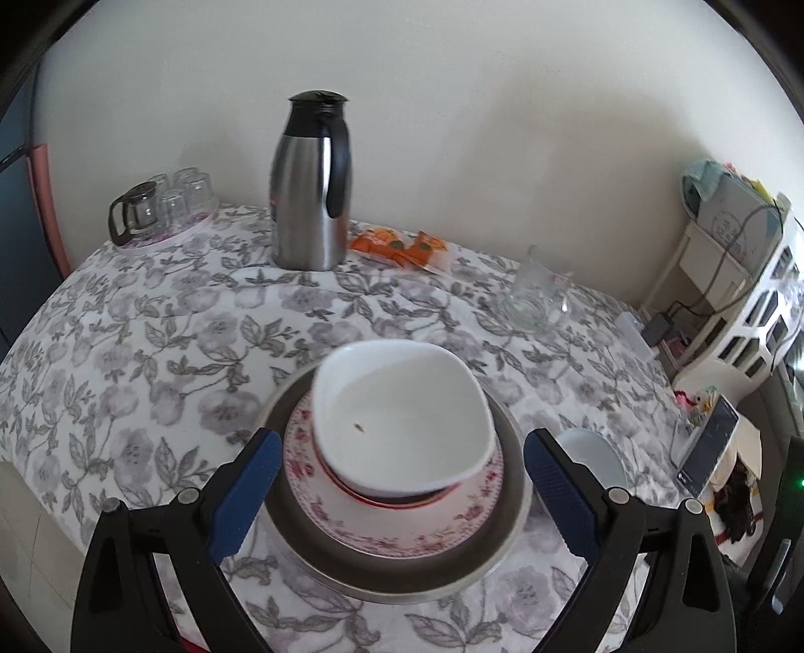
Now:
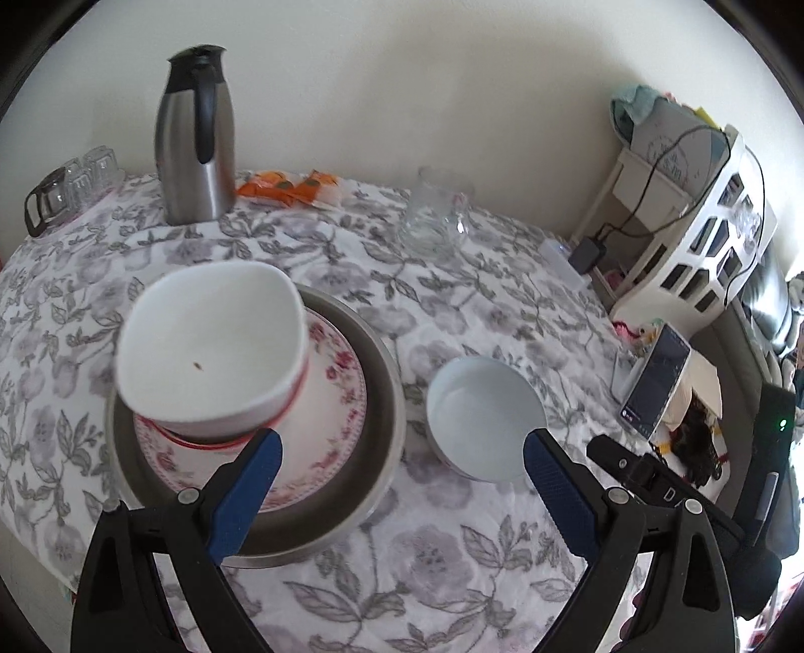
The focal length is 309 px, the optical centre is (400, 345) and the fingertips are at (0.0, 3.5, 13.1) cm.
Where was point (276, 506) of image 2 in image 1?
[431, 552]
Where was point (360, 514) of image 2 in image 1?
[490, 564]
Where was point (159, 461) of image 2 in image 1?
[314, 512]
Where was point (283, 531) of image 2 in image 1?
[428, 574]
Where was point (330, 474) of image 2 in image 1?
[478, 526]
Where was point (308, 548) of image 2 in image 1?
[442, 589]
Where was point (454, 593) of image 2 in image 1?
[540, 623]
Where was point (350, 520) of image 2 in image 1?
[482, 568]
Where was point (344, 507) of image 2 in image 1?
[477, 556]
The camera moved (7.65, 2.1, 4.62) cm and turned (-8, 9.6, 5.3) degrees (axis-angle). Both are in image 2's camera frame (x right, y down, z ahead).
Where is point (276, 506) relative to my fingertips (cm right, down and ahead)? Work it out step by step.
Match in image 1: (431, 552)
Lens distortion: too large to triangulate
Depth ~ 15.4 cm
Right of the camera ~ -7.4 cm
Down from the camera ~ 9.5 cm
From the fingertips = (right, down, depth) - fingertips = (-7.4, 9.5, 15.4) - (0.0, 3.5, 13.1) = (-7.4, 6.0, 2.3) cm
Between the fingers? no
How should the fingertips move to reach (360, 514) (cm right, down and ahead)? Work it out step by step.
Match in image 1: (490, 564)
Lens distortion: too large to triangulate
Depth ~ 16.3 cm
Right of the camera ~ -2.4 cm
Down from the camera ~ 10.0 cm
From the fingertips = (right, down, depth) - fingertips = (-2.4, 10.0, 16.3) - (0.0, 3.5, 13.1) = (-2.4, 6.5, 3.2) cm
Between the fingers? no
